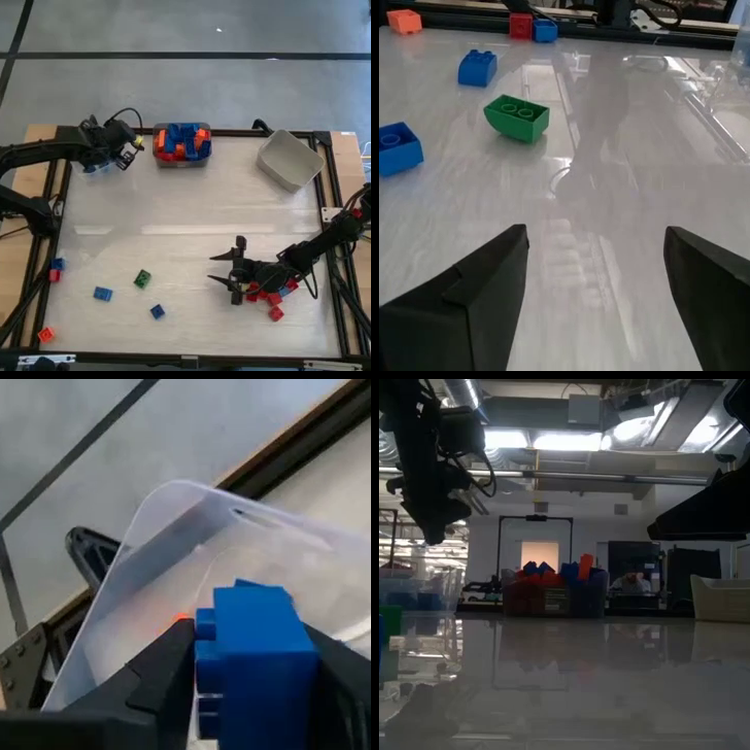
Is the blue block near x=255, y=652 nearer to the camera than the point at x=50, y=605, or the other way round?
blue block near x=255, y=652

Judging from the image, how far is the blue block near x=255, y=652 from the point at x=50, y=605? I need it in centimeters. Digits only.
146.0

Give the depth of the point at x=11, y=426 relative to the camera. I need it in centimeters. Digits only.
188.7

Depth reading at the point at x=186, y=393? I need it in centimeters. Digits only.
136.4

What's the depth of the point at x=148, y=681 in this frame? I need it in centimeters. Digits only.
7.0

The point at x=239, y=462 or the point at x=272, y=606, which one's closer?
point at x=272, y=606

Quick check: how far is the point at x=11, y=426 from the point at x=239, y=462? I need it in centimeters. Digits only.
194.8

